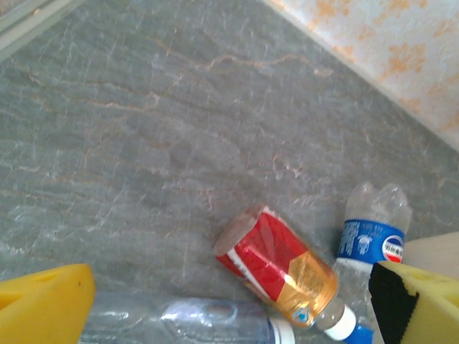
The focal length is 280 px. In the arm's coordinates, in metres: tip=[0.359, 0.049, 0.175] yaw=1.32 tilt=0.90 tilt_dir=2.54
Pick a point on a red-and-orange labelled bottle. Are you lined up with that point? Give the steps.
Red-and-orange labelled bottle: at (259, 247)
Where the gripper would land, going straight down: (154, 281)
Offset right in the picture ≈ 0.068 m
Offset up in the picture ≈ 0.022 m
Picture right, in the arm's axes = (cos(yaw), sin(yaw)) = (cos(1.32), sin(1.32)) = (0.248, 0.969)
Picture up, in the arm's axes = (-sin(yaw), cos(yaw)) = (-0.969, 0.248)
Move = offset right * picture right + offset up * picture up = 0.068 * (0.248, 0.969) + 0.022 * (-0.969, 0.248) = (-0.004, 0.071) m
New position = tip + move = (0.359, 0.049) + (-0.004, 0.071) = (0.355, 0.120) m
Distance to move = sqrt((-0.004)^2 + 0.071^2) = 0.071 m
Lined up (within 0.02 m)? 0.071 >= 0.02, so no
